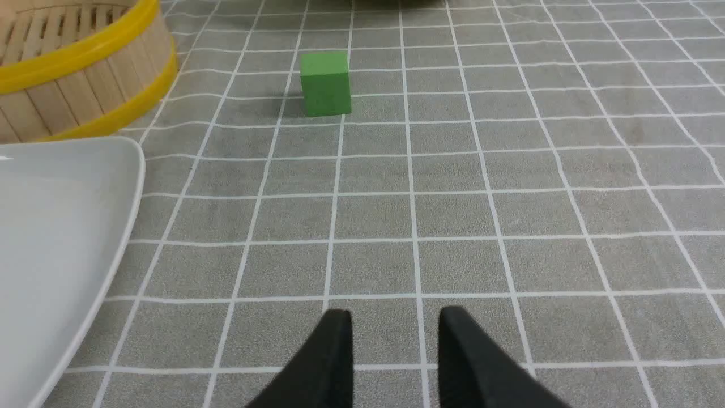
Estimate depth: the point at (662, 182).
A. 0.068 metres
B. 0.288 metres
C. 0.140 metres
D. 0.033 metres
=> B
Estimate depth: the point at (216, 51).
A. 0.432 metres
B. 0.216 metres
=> A
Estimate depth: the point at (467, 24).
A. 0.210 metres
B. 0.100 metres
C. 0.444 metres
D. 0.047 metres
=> C
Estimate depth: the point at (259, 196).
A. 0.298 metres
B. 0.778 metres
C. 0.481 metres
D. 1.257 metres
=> A
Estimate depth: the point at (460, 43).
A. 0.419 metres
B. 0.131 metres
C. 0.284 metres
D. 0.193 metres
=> A
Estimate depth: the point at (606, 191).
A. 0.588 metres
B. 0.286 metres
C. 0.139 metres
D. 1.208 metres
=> B
